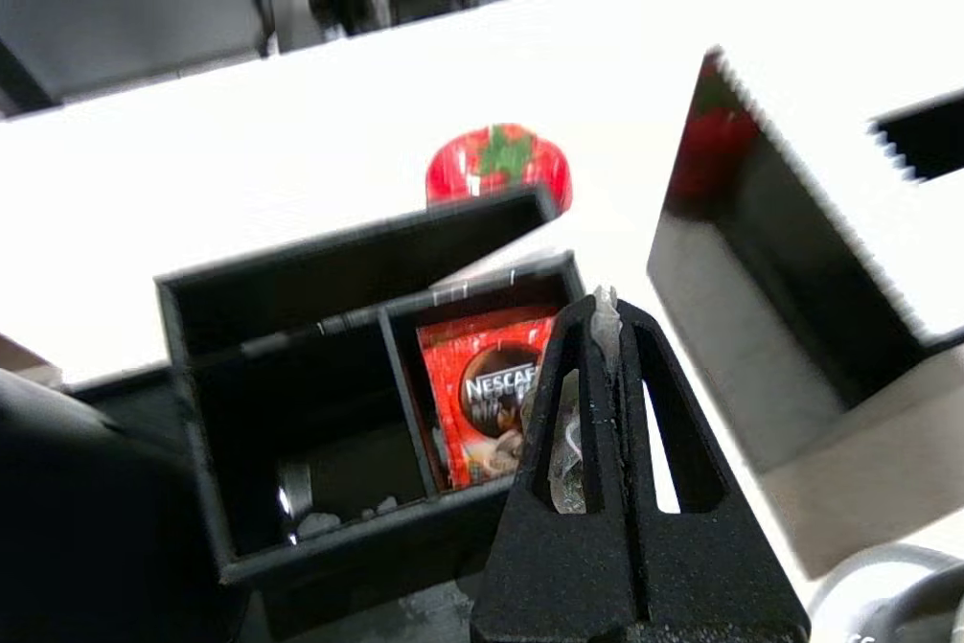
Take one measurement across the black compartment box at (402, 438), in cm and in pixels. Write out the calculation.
Actual span ≈ 16.2 cm
Edge pixels: (348, 230), (439, 580)
Span in pixels = sqrt((439 - 348)^2 + (580 - 230)^2) = 362 px
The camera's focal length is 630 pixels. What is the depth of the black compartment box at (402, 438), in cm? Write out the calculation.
Distance = focal length * actual span / span in pixels = 630 * 16.2 / 362 = 28.2 cm
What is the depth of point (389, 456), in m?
0.306
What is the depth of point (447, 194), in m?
0.303
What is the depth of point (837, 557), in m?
0.301
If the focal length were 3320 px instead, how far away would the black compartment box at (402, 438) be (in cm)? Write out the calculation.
Distance = focal length * actual span / span in pixels = 3320 * 16.2 / 362 = 148.6 cm
